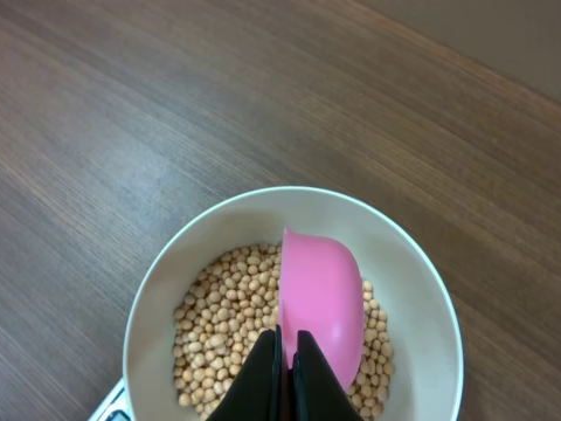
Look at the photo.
From the tips of the fingers, how far is it to the bowl at (246,221)? Reply in plain English. 0.145 meters, roughly.
